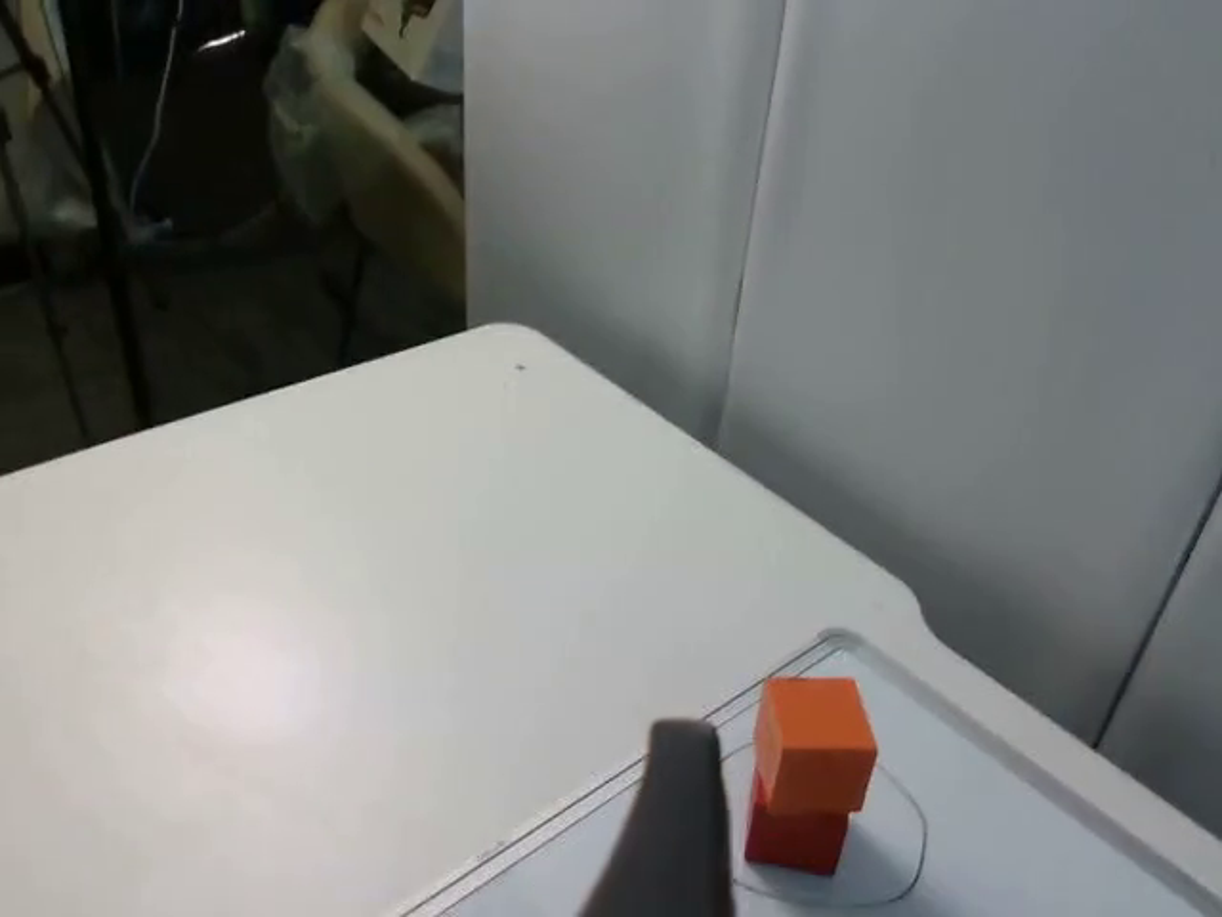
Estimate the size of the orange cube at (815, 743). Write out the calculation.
Actual size ≈ 6.6 cm
Edges: (815, 679), (815, 810)
Size in pixels = 810 − 679 = 131 px
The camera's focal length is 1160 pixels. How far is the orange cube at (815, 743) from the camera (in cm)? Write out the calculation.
Depth = focal length × actual size / size in pixels = 1160 × 6.6 / 131 = 58.4 cm
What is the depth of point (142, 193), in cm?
291.6
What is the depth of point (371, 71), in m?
2.059
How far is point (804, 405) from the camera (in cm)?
94.3
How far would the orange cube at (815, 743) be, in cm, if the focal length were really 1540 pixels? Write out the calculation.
Depth = focal length × actual size / size in pixels = 1540 × 6.6 / 131 = 77.6 cm
